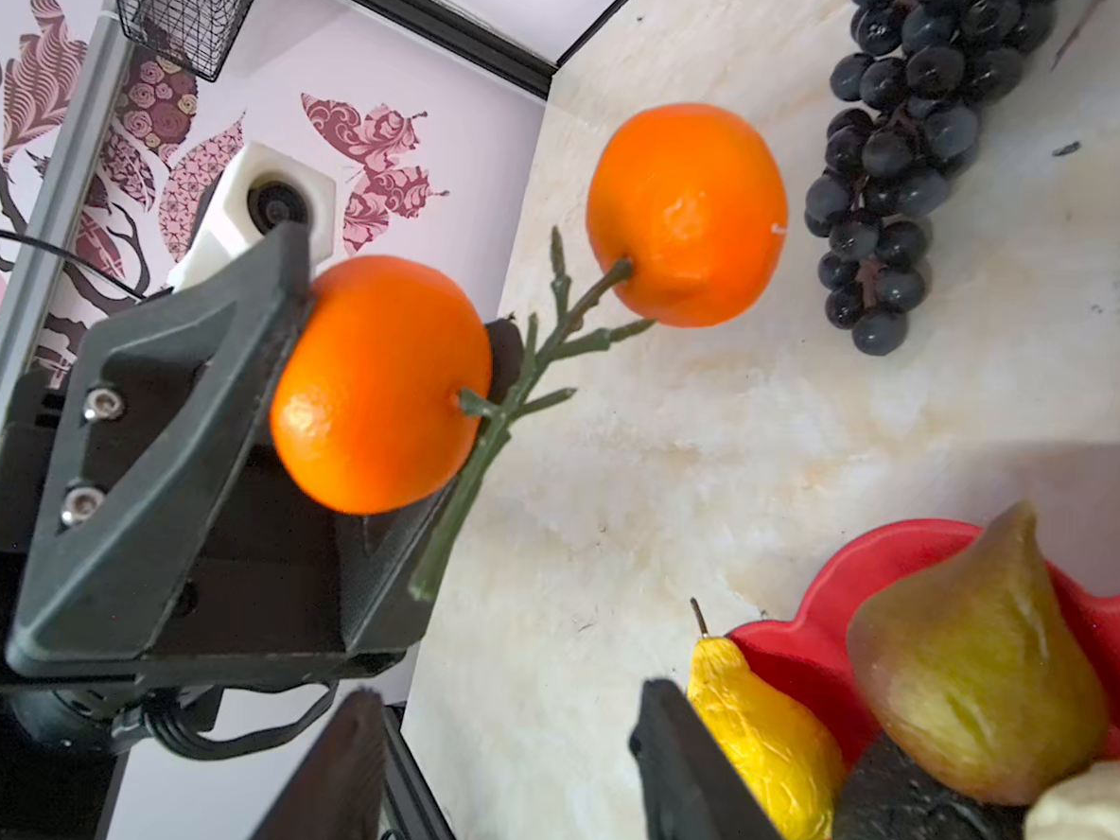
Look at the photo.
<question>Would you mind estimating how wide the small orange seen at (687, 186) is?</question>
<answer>Probably around 3.9 cm.</answer>
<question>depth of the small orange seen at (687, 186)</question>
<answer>That's 12.1 cm.</answer>
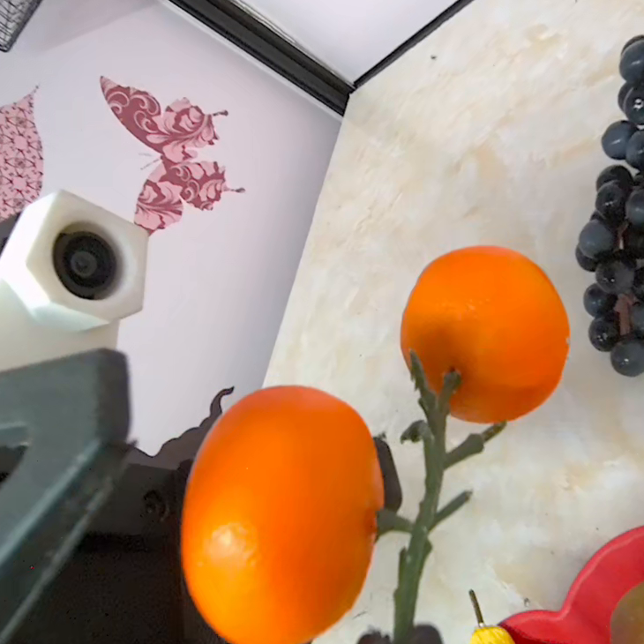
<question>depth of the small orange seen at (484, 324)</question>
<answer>That's 14.2 cm.</answer>
